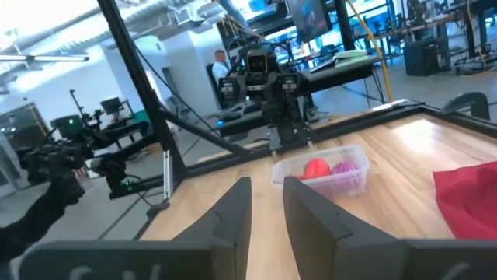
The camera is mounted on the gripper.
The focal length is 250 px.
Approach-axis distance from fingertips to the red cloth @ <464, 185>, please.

The approach depth from the fingertips to the red cloth @ <464, 185> is about 0.144 metres.

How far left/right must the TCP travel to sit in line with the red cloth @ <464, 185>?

Lining my fingers up with the red cloth @ <464, 185> takes a sideways move of 0.230 metres to the right.

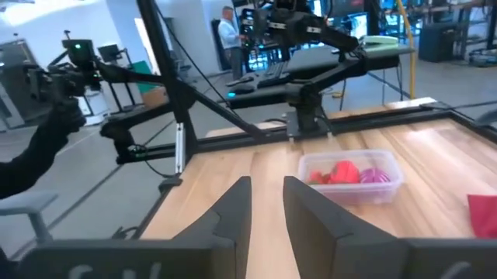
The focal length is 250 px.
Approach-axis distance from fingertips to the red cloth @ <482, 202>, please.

The approach depth from the fingertips to the red cloth @ <482, 202> is about 0.213 metres.

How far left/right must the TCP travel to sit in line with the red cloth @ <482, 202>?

Lining my fingers up with the red cloth @ <482, 202> takes a sideways move of 0.334 metres to the right.

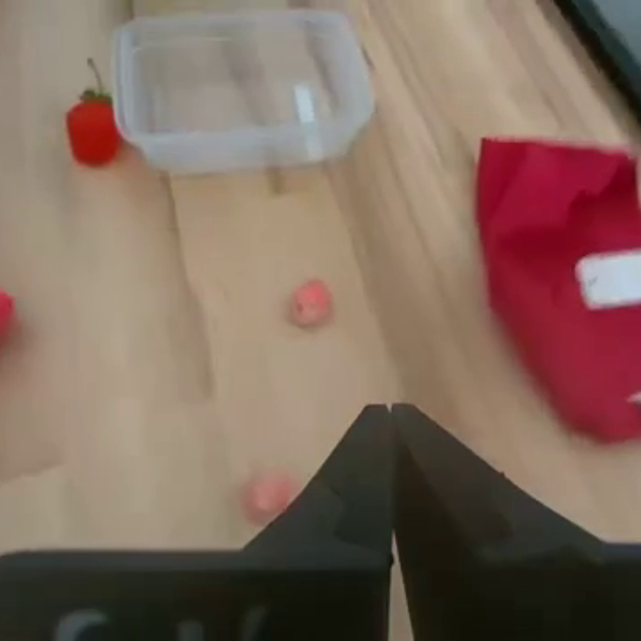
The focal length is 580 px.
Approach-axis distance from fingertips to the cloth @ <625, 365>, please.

The approach depth from the fingertips to the cloth @ <625, 365> is about 0.236 metres.

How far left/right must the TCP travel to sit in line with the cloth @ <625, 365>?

Lining my fingers up with the cloth @ <625, 365> takes a sideways move of 0.171 metres to the right.

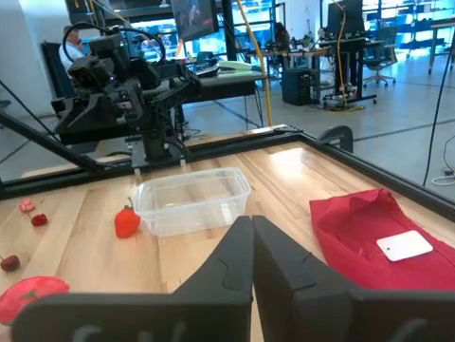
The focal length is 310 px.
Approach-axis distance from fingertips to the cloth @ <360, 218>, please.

The approach depth from the fingertips to the cloth @ <360, 218> is about 0.250 metres.

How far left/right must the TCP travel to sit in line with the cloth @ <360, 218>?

Lining my fingers up with the cloth @ <360, 218> takes a sideways move of 0.164 metres to the right.

